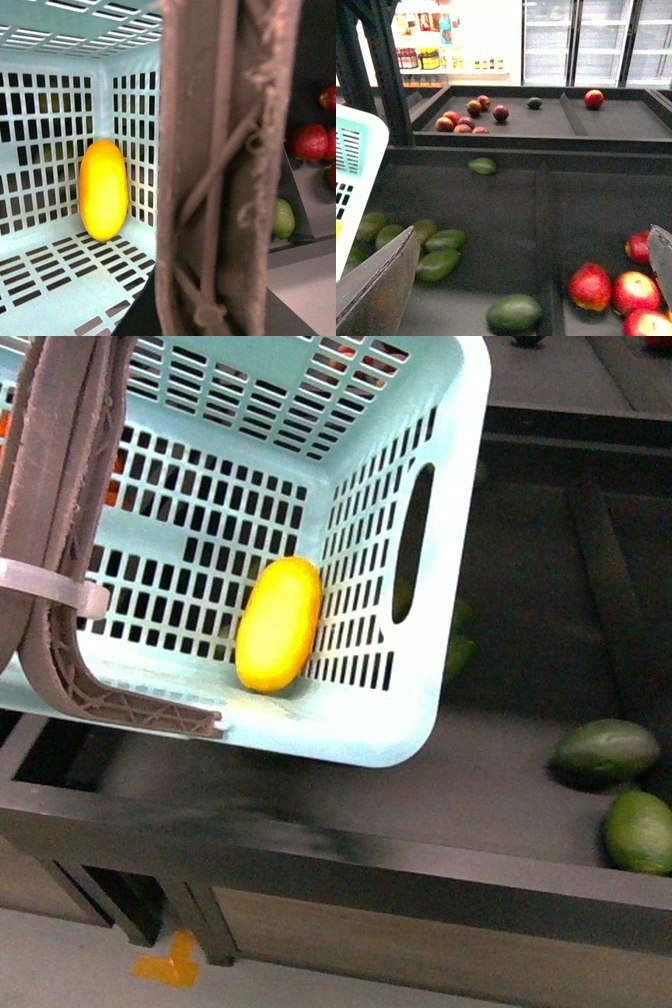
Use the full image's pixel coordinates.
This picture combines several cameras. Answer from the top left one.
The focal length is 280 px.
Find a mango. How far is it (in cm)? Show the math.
Pixel: (103, 189)
Edge pixels: (100, 139), (106, 240)
Span in pixels = sqrt((106 - 100)^2 + (240 - 139)^2) = 101 px
True span: about 11.2 cm
Depth = focal length * true span / span in pixels = 280 * 11.2 / 101 = 31.0 cm
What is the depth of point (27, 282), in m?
0.263
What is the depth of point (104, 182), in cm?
29.5
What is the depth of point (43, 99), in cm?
28.6
